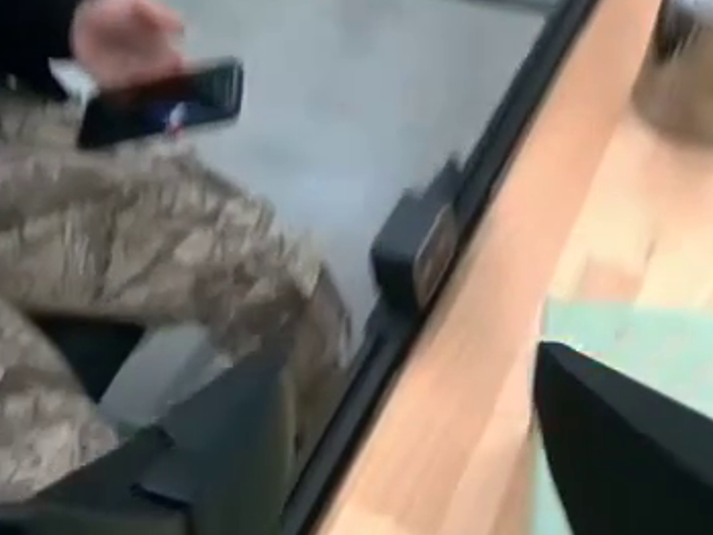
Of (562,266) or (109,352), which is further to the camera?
(109,352)

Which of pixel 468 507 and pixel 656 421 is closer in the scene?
pixel 656 421

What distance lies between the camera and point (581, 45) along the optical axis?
48.9cm

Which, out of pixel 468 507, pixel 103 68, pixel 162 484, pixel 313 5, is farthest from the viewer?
pixel 313 5

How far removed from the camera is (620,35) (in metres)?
0.489

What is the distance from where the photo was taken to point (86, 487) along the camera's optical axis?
0.062 m

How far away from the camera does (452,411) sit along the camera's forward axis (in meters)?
0.346

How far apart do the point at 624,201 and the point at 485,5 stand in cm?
154.8

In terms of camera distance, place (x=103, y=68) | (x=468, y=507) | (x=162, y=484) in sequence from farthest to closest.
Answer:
(x=103, y=68) > (x=468, y=507) > (x=162, y=484)

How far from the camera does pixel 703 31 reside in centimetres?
35.4

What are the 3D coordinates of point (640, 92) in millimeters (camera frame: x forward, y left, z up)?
(421, -182, 112)

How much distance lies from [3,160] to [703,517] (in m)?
0.739

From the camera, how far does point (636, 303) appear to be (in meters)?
0.366

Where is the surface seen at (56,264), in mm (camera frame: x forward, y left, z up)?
(674, 305, 3)

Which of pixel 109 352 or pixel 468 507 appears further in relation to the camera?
pixel 109 352

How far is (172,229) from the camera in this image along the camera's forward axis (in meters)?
0.694

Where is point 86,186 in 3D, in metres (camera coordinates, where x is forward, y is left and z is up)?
(0.678, 0.276, 0.083)

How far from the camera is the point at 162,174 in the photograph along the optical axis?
0.706 metres

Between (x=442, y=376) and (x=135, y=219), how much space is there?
44.3 cm

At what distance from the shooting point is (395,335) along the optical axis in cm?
36.8

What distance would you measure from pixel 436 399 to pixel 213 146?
138.2cm

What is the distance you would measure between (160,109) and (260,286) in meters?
0.241

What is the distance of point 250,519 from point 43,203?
672mm
